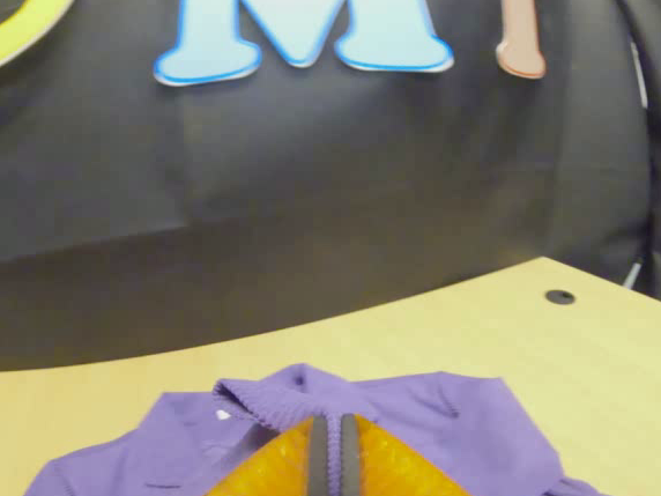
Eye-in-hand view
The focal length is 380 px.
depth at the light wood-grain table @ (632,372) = 323 millimeters
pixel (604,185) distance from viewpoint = 703 millimeters
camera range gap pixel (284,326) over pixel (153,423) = 248 millimeters
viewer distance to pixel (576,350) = 394 millimeters
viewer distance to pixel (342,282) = 574 millimeters
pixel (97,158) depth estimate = 386 millimeters
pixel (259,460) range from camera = 94 millimeters
